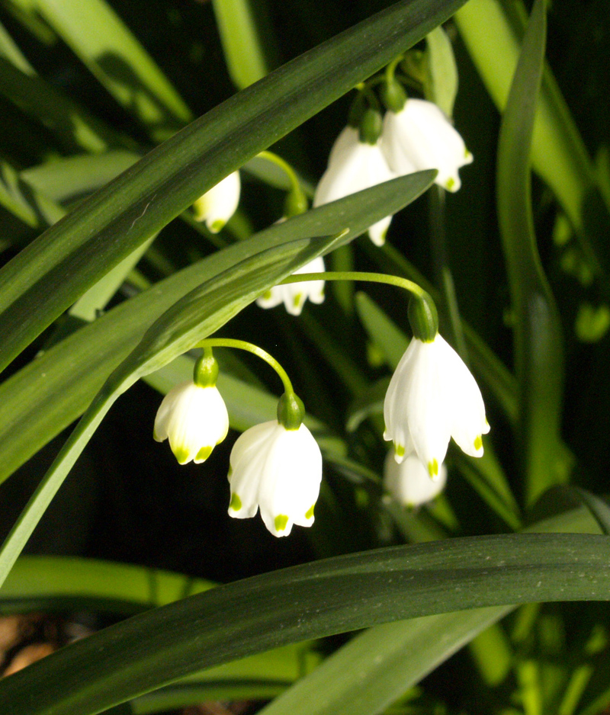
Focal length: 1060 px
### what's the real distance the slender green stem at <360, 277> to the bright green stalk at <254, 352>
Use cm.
2

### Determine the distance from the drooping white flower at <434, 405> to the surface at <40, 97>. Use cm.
14

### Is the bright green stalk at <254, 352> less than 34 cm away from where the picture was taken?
Yes.

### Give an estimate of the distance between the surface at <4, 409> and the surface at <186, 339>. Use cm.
5

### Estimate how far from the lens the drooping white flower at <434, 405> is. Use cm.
19

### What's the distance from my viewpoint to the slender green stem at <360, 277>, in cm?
17

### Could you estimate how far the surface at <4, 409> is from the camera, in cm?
20

